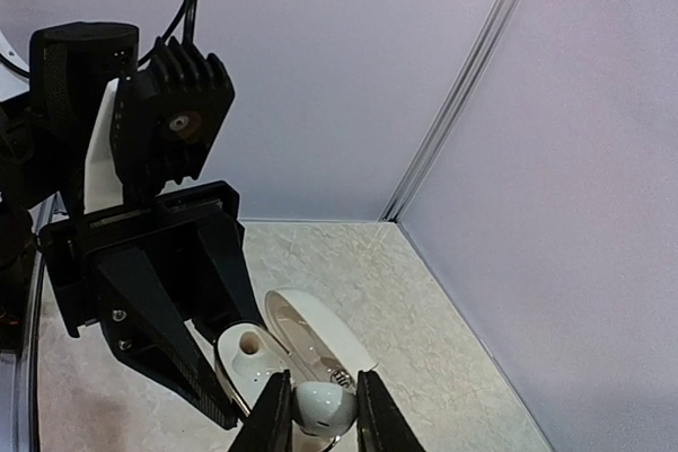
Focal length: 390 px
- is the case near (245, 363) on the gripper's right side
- Nope
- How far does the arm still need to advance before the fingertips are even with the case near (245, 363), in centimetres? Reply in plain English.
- Ignoring sideways offset, the case near (245, 363) is ahead of the fingertips along the gripper's pointing direction by 1.3 cm.
